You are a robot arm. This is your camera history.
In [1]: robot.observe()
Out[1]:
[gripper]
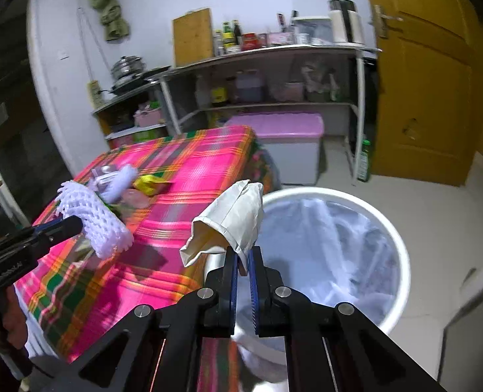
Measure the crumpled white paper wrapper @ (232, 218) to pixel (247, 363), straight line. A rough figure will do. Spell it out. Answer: Seven inches.
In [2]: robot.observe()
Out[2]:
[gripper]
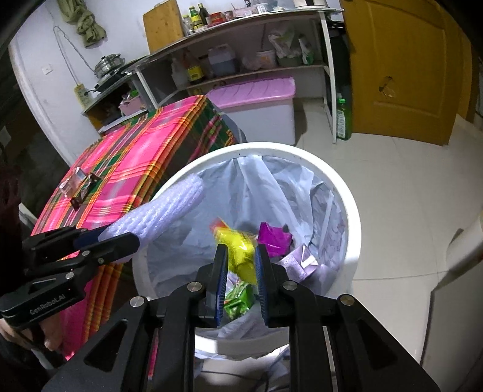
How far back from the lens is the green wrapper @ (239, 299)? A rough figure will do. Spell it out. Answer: Eight inches.
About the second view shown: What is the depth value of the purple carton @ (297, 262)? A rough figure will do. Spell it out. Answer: Eight inches.
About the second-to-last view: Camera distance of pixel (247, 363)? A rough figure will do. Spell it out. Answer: Seven inches.
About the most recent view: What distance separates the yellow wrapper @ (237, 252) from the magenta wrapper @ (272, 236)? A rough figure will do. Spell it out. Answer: Six inches.
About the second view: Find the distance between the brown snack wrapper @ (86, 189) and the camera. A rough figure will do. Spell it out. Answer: Eleven inches.
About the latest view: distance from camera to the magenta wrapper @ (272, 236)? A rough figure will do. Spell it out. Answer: Ten inches.
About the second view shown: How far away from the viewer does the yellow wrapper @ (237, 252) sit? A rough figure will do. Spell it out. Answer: Four inches.
